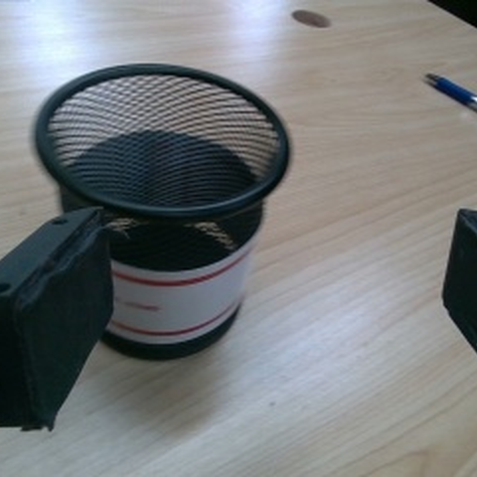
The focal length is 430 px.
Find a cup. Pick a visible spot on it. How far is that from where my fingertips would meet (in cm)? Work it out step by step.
Where the fingertips would meet: at (271, 220), depth ≈ 10.8 cm
Cup: at (163, 148), depth ≈ 18.6 cm
Forward = object depth − fingertip depth = 18.6 − 10.8 = 7.8 cm
Right of the fingertips ≈ -4.3 cm
Down from the fingertips ≈ -3.4 cm
Straight-line distance = √(forward² + right² + down²) = √(7.8² + (-4.3)² + (-3.4)²) = 9.5 cm
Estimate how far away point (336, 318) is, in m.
0.233
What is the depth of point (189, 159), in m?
0.185
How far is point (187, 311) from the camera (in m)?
0.175
